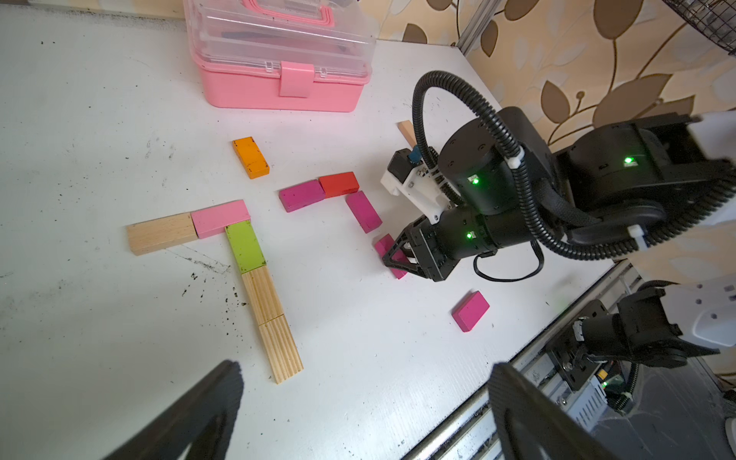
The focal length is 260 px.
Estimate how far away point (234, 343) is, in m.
0.274
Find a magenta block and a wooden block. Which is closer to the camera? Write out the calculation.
Magenta block: pixel (305, 194), depth ≈ 36.8 cm
Wooden block: pixel (159, 234), depth ≈ 28.2 cm
Comparison: 28.2 < 36.8
Answer: wooden block
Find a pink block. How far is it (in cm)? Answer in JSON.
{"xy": [211, 219], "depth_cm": 30.7}
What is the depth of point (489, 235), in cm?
26.5
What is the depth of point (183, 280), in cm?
28.2
